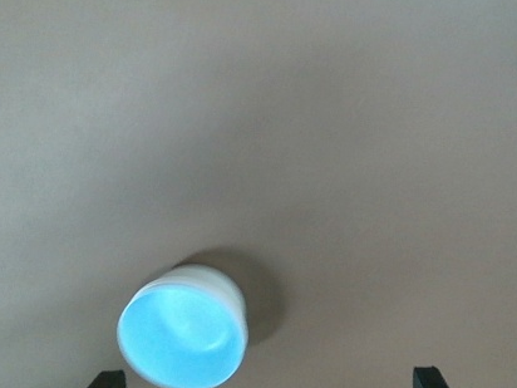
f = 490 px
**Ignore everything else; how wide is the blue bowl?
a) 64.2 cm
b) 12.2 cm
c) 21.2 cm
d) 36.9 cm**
b)

